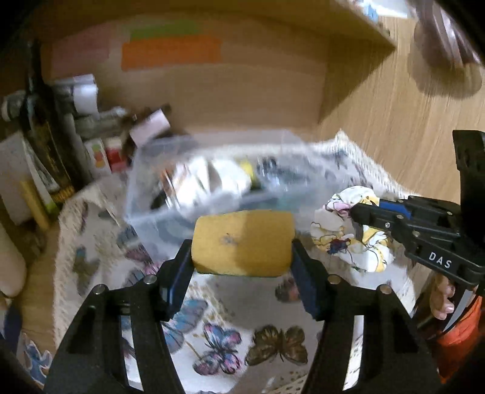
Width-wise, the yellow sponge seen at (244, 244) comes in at 4.2 centimetres.
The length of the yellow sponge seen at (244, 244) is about 6.1 centimetres.
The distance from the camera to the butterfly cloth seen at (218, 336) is 12.6 centimetres.
